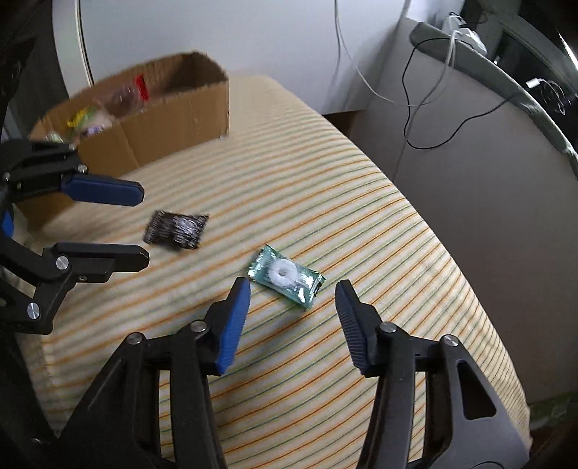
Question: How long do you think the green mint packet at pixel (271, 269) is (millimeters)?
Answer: 45 millimeters.

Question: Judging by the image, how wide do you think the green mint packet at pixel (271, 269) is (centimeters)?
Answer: 2.2 centimeters.

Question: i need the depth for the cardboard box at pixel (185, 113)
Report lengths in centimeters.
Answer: 15.8 centimeters.

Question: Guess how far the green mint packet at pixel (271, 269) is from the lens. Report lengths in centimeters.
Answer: 14.0 centimeters.

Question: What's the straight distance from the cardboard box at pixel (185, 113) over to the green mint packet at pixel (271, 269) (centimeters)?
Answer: 14.9 centimeters.

